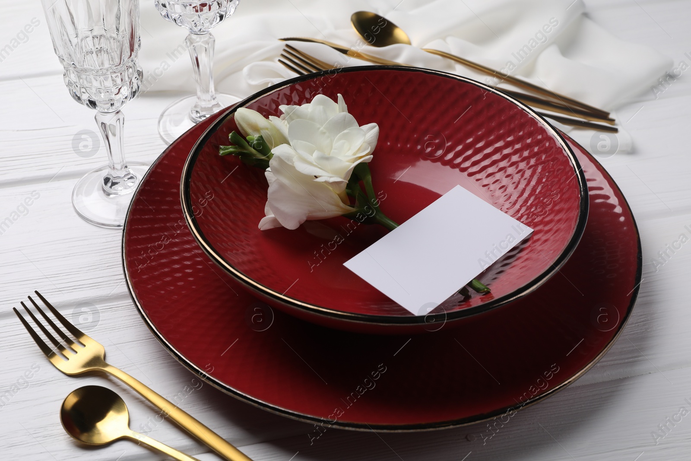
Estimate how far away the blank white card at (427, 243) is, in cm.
46.5
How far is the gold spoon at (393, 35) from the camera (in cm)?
80.2
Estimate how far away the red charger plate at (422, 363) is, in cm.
41.4
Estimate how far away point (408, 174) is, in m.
0.507
